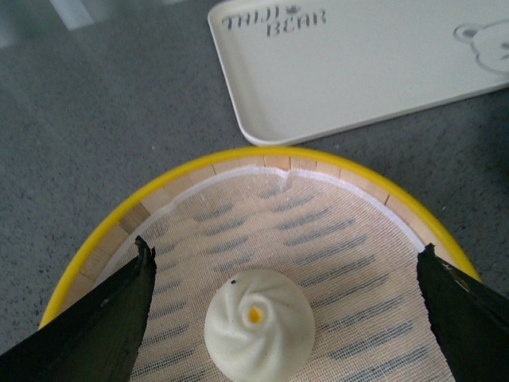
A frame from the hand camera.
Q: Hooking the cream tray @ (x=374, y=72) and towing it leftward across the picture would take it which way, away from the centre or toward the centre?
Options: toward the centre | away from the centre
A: toward the centre
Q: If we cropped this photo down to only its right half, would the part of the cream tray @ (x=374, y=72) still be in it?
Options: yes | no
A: yes
